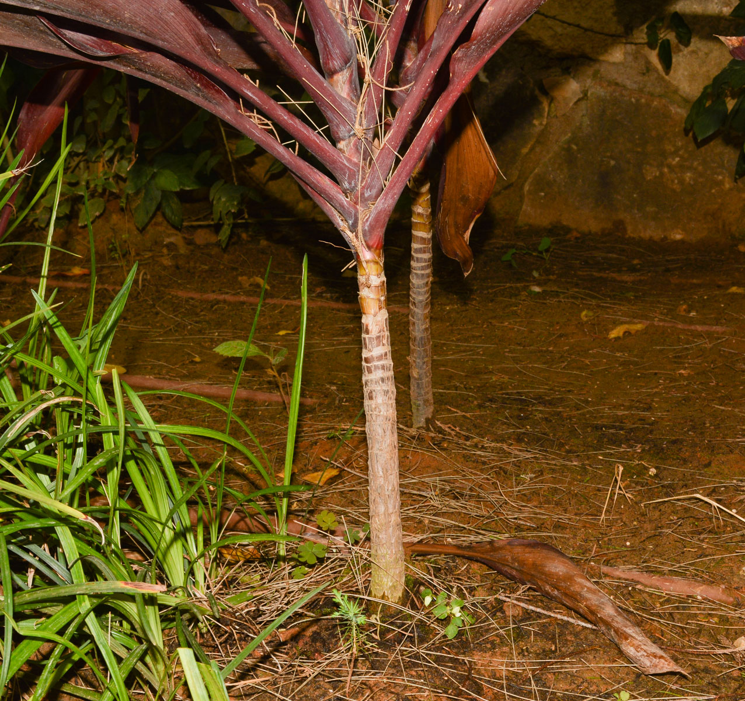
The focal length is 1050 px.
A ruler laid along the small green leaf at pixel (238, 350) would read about 7 cm.
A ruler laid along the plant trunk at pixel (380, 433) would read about 37 cm.
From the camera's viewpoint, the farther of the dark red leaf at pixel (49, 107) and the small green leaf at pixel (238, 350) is the small green leaf.
